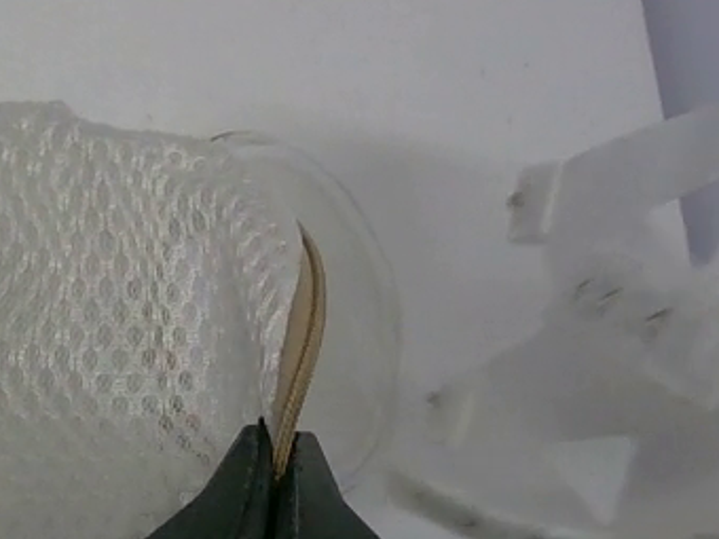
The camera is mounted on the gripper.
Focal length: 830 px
Which is farther from the spot the photo was taken from, the spot at pixel (330, 220) or the spot at pixel (506, 244)?
the spot at pixel (506, 244)

So which is further, the spot at pixel (330, 377) or the spot at pixel (466, 320)?
the spot at pixel (466, 320)

what depth is the spot at pixel (379, 7) at
Use centimeters.
48.2 centimetres

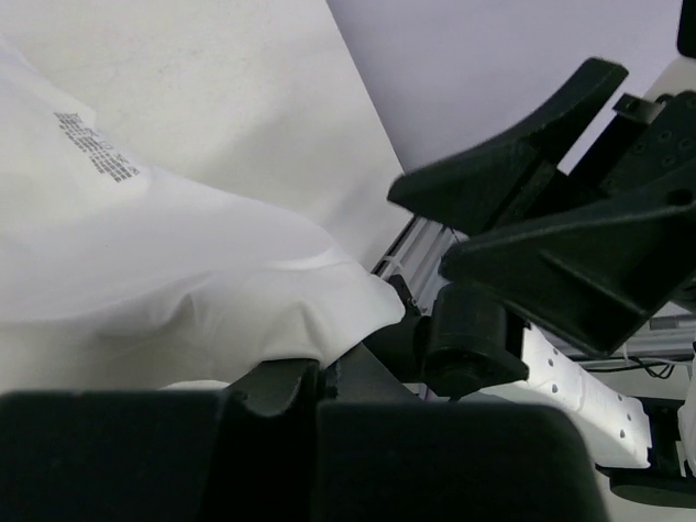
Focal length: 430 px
Which is farther from the spot the photo was taken from, the spot at pixel (69, 151) or the spot at pixel (604, 263)?
the spot at pixel (69, 151)

So which is further, the spot at pixel (541, 491) or the spot at pixel (623, 385)?
the spot at pixel (623, 385)

what depth is the spot at pixel (102, 122) at
Use centimeters.
26.6 centimetres

